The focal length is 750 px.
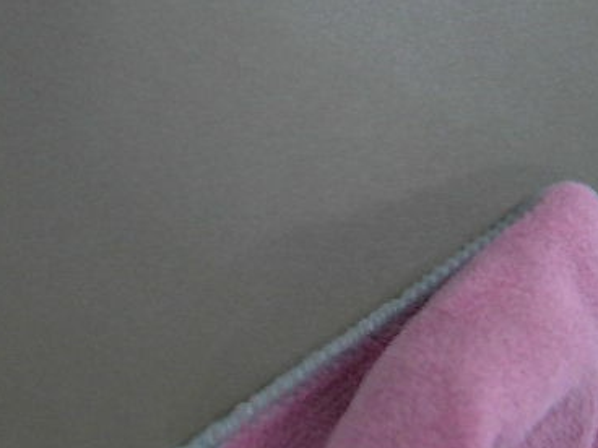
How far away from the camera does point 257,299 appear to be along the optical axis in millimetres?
191

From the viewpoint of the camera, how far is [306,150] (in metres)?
0.198

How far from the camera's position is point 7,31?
179 millimetres

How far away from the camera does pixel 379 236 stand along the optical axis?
0.664 ft

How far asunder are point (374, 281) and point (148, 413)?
67 millimetres

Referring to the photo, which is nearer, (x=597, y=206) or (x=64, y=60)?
(x=64, y=60)

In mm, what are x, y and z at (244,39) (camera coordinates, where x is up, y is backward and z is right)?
(48, -196, -14)

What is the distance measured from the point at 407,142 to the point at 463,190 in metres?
0.021

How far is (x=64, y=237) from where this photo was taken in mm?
179

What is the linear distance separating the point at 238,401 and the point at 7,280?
0.063 m

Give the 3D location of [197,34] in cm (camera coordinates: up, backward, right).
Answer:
(4.8, -19.3, -2.6)

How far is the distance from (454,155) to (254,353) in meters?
0.078

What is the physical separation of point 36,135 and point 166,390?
6.9 cm

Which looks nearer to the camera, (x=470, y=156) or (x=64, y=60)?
(x=64, y=60)

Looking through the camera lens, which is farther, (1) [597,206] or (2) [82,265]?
(1) [597,206]

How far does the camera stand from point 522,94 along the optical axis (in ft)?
0.716

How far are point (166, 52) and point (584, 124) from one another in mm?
123

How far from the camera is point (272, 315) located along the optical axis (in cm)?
19.2

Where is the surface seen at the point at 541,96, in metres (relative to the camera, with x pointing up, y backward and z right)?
(0.037, -0.220, 0.071)

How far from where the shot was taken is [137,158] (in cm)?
18.6

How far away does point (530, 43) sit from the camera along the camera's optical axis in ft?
0.724
